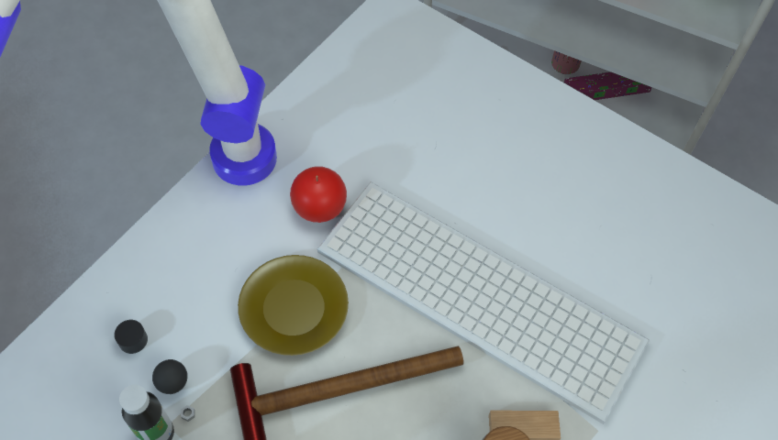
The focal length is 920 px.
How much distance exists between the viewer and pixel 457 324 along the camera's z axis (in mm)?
1186

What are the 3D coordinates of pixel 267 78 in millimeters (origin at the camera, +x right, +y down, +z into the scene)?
(-341, -398, 2573)

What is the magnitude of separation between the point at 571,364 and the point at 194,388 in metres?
0.47

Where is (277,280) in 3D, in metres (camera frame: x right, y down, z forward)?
(-0.148, 0.081, 1.221)

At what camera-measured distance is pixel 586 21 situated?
1.97m

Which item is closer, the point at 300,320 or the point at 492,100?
the point at 300,320

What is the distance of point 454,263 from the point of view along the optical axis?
4.029 ft

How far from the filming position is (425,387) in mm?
1158

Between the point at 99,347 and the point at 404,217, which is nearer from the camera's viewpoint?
the point at 99,347

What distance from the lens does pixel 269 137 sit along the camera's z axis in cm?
130.1

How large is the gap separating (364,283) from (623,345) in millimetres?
346

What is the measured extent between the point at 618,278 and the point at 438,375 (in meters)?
0.29

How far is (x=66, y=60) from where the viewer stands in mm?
2589

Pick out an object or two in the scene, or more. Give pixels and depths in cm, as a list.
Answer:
- bottle (145, 414): 102.3 cm
- cap (130, 336): 115.8 cm

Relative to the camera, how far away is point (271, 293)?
47.78 inches

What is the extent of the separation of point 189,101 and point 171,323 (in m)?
1.44

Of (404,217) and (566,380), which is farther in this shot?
(404,217)

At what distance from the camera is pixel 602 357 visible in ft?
3.82
